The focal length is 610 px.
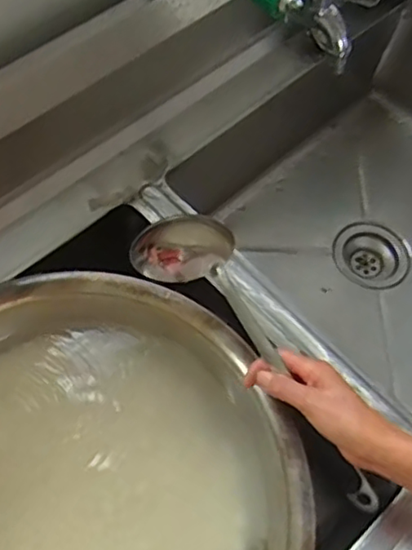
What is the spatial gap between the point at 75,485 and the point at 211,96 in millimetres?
489

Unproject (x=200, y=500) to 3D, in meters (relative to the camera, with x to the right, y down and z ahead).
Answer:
(-0.006, 0.213, 0.582)

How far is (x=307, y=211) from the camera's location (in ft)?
3.011

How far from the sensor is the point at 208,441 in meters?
0.600

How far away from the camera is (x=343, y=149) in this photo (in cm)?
97.0

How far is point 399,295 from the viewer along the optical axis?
0.863m

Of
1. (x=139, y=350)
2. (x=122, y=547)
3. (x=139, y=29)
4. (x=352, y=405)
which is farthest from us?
(x=139, y=29)

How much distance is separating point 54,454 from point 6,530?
0.253 ft

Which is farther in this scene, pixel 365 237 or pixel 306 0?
pixel 365 237

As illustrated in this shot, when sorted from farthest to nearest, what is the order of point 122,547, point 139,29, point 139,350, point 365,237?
point 365,237, point 139,29, point 139,350, point 122,547

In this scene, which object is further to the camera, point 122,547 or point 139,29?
point 139,29

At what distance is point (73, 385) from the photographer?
23.88 inches

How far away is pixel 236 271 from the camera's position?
2.072 feet

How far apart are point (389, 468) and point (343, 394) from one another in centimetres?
6.5

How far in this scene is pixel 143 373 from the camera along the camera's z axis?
0.620 m

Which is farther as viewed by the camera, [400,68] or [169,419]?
[400,68]

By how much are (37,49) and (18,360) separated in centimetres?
40.9

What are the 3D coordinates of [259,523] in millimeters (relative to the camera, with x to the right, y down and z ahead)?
(48, 226, 565)

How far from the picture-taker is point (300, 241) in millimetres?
909

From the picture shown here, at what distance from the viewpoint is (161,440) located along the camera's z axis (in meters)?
0.596

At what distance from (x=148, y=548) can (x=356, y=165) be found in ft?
2.112

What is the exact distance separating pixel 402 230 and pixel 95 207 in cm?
48.7

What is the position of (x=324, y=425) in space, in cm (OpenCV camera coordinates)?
(9.7, 12.4, 51.3)
